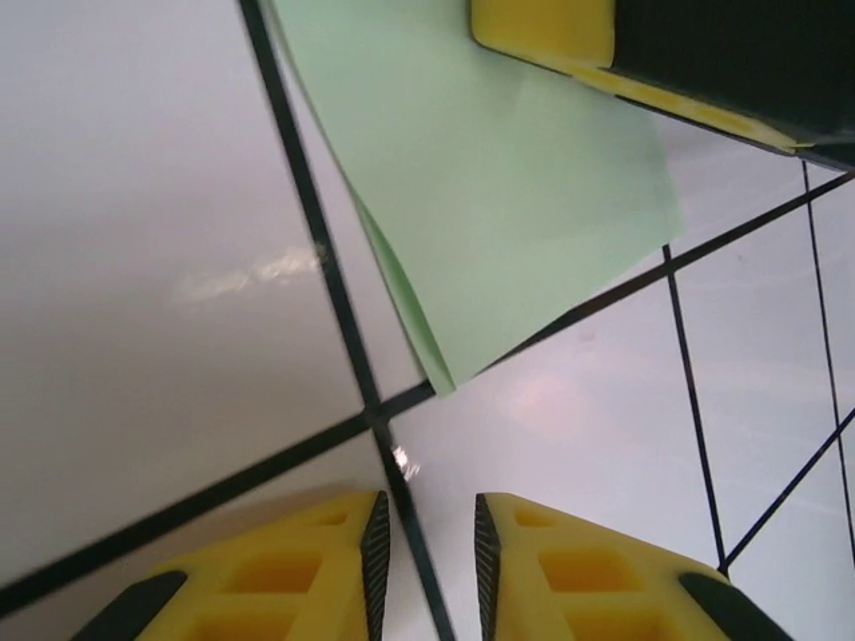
* **TCP move to the pale green paper sheet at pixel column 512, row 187 (L/R, U/D, F/B):** 2 cm right / 5 cm up / 5 cm forward
